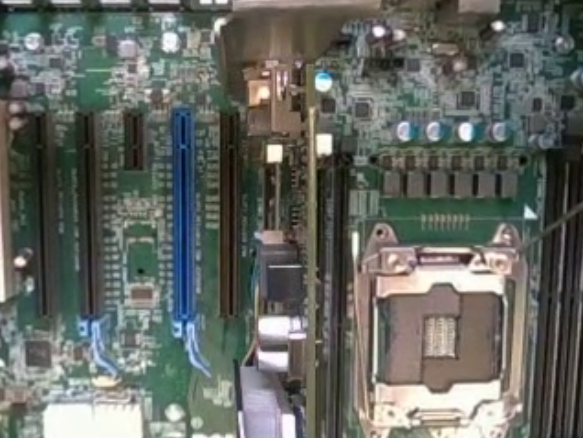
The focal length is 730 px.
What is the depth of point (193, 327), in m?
0.323
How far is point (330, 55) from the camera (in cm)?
30.9
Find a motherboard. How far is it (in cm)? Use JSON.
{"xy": [110, 197], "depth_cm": 31.6}
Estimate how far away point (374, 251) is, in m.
0.320
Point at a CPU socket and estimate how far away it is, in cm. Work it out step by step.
Pixel: (440, 310)
Opposite edges: (440, 246), (440, 426)
Apparent size = 426 - 246 = 180 px
Real size ≈ 8.3 cm
Depth = focal length × real size / apparent size = 730 × 8.3 / 180 = 33.7 cm
